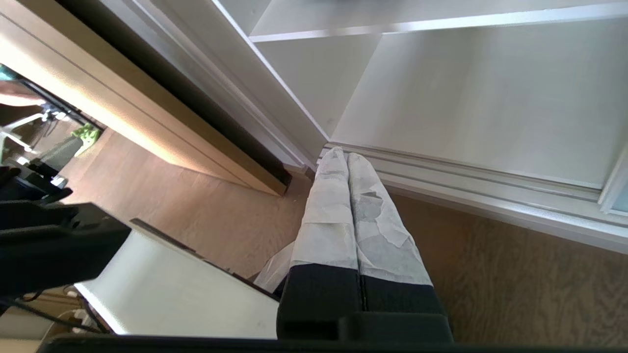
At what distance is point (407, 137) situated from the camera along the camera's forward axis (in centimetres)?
94.5

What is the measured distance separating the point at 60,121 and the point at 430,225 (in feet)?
9.079

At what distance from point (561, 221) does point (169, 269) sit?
2.567 ft

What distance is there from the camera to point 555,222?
0.692m

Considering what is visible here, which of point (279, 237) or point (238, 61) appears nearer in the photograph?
point (238, 61)

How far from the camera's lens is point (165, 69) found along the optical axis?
78.5 cm

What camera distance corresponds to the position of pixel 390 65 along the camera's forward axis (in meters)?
1.088

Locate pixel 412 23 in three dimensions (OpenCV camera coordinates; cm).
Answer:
(15.8, -24.5, 49.9)

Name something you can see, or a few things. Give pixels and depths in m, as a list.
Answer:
- wooden floor [514, 284]: 0.730 m
- bottom track [490, 191]: 0.773 m

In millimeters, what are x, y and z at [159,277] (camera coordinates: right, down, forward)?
(-124, 81, 253)

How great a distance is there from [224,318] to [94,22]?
0.744m

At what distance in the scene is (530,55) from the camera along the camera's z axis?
0.853m

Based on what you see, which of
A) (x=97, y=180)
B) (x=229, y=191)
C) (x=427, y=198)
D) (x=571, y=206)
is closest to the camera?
(x=571, y=206)

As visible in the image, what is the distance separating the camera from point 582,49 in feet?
2.601

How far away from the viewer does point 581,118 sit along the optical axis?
0.731 m

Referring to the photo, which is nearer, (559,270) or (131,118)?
(559,270)

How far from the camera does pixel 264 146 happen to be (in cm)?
104.5

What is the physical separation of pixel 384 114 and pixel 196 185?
90.3 cm
